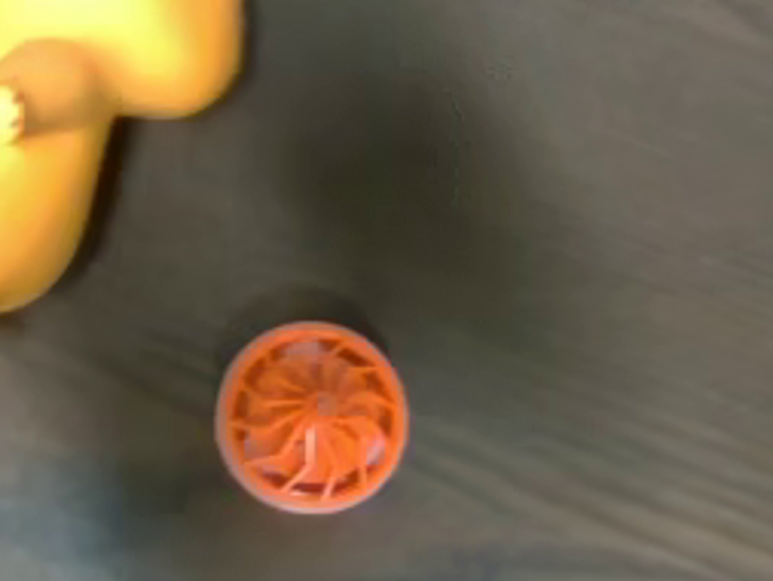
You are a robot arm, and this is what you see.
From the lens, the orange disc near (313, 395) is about 26.4 centimetres away.
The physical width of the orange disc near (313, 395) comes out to 5.1 centimetres.
